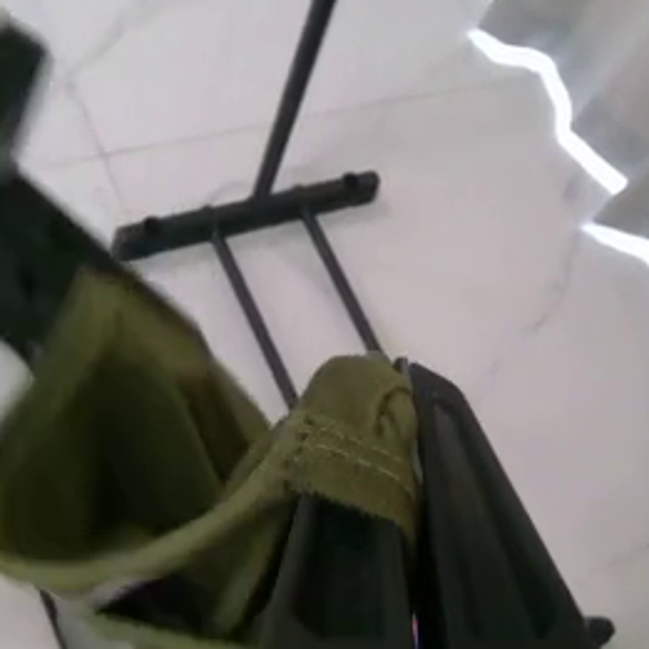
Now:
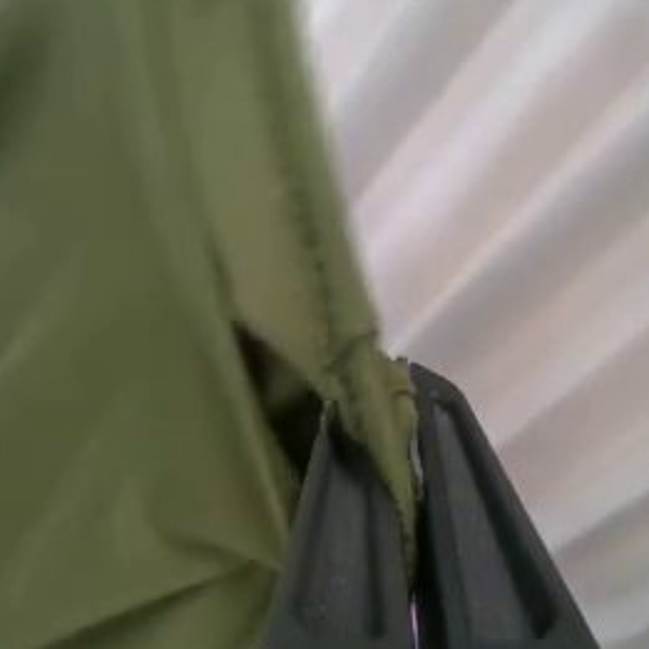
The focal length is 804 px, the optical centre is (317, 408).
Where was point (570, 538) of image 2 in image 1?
out of view
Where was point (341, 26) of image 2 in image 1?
out of view
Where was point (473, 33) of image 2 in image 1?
out of view
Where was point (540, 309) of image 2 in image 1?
out of view
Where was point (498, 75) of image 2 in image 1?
out of view
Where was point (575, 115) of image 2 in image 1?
out of view
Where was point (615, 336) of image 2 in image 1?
out of view
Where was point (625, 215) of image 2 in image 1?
out of view
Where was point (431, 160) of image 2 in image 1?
out of view
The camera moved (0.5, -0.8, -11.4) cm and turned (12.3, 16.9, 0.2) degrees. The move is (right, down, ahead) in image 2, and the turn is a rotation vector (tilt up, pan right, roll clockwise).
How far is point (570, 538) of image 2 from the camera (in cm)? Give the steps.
In image 1: out of view, so can't triangulate
Depth by eye ≈ 131.1 cm
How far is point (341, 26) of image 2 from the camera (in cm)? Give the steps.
In image 1: out of view, so can't triangulate
Depth by eye ≈ 141.9 cm
